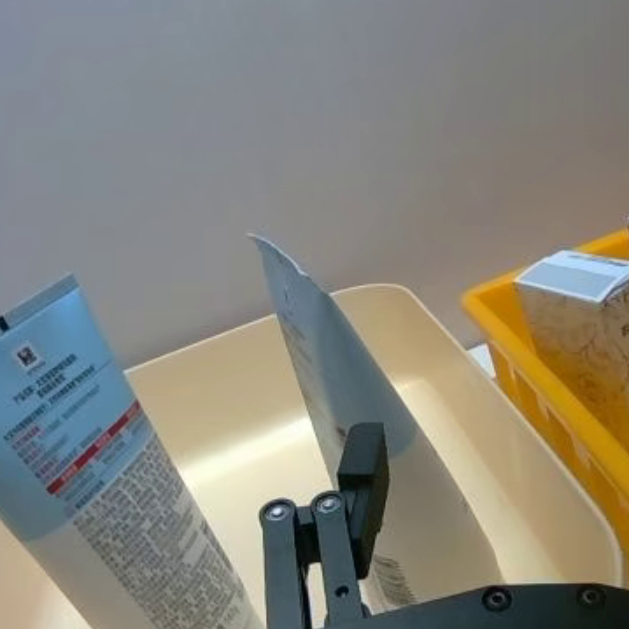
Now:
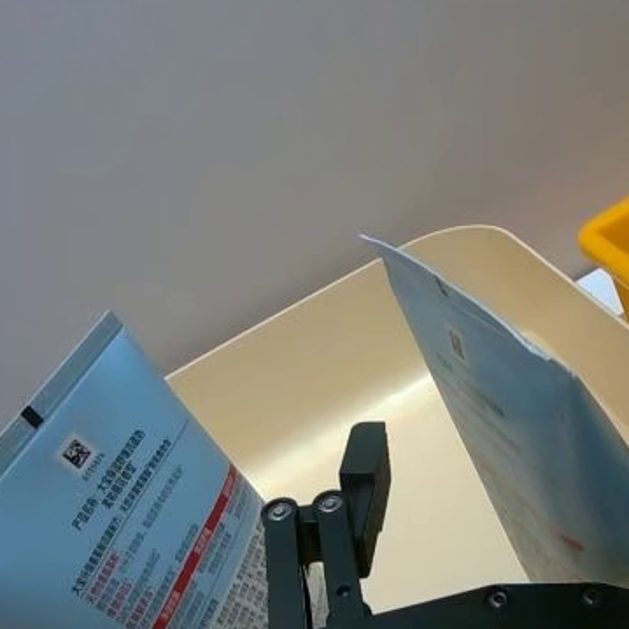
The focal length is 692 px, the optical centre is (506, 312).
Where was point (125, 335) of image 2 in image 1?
[78, 292]
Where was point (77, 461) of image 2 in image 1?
[26, 361]
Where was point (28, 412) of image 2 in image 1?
[0, 320]
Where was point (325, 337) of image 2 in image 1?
[249, 362]
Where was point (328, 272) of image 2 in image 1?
[261, 310]
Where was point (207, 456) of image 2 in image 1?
[119, 386]
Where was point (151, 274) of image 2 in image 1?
[113, 289]
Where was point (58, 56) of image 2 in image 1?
[74, 111]
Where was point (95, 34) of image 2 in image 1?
[106, 98]
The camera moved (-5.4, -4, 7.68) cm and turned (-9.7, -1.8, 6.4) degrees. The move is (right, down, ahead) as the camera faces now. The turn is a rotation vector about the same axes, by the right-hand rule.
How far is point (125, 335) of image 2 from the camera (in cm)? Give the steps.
Same point in image 1: (78, 292)
Lens distortion: small
With the camera's turn undone = (78, 292) rotated by (9.7, 1.8, -6.4) degrees = (96, 222)
Disparity in y = 222 - 335 = -113 px
Pixels from centre = 222 - 312 = -90 px
Depth = (focal length · move down - pixels from centre · move ahead) / disparity = (692 · (-4) - (-90) · 7.68) / (-113) = (-2768 - (-691.2)) / (-113) = -2076.8 / (-113) = 18.4 cm
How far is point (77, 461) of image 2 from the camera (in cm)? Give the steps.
Same point in image 1: (26, 361)
Lens distortion: too large to triangulate
Estimated depth ≈ 15.8 cm
